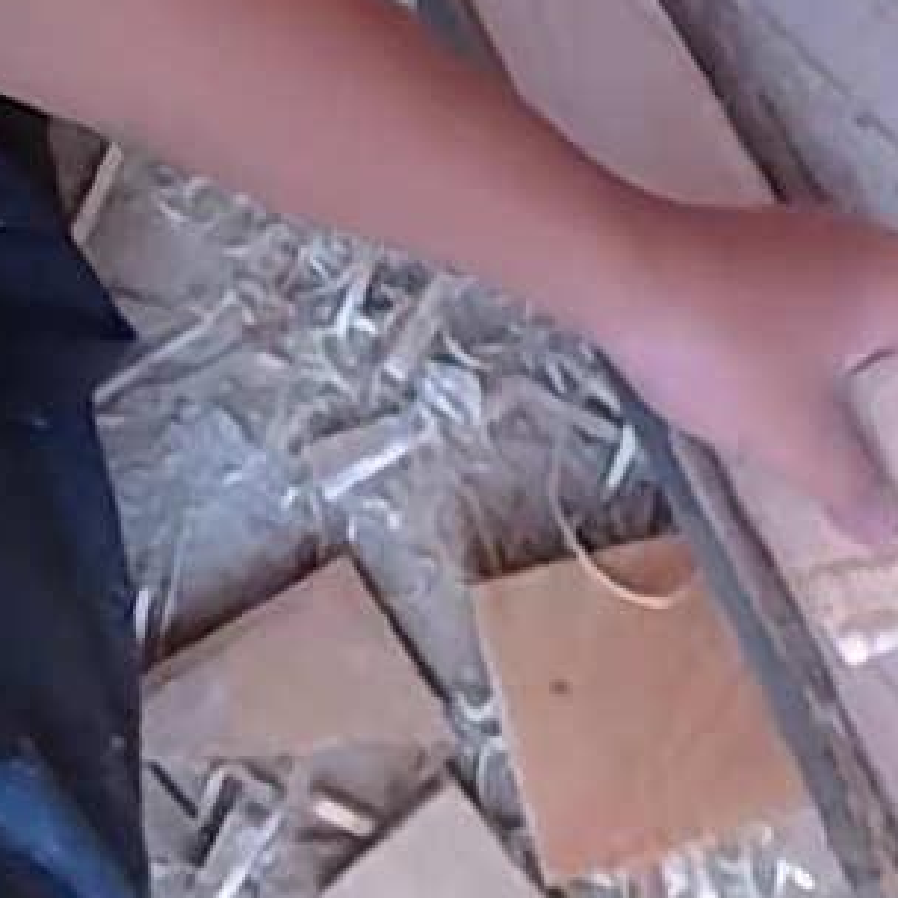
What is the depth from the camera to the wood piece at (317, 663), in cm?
58.9
